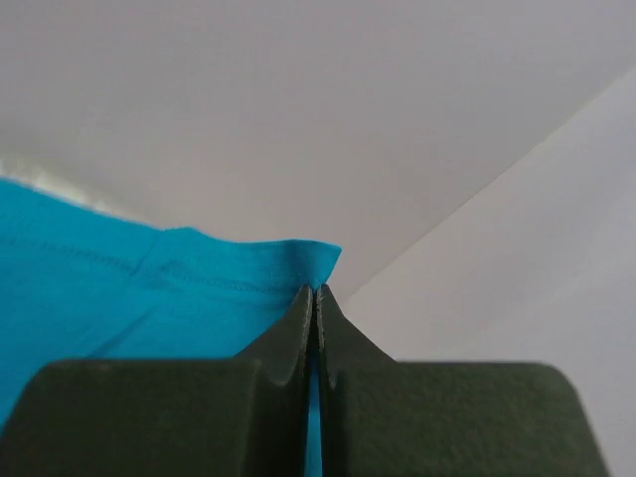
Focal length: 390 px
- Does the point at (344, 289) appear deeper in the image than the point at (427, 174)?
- yes
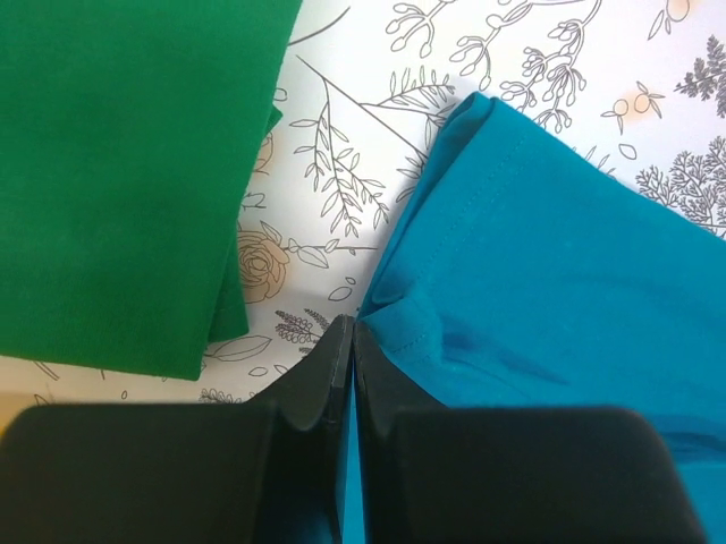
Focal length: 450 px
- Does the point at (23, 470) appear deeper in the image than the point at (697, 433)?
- no
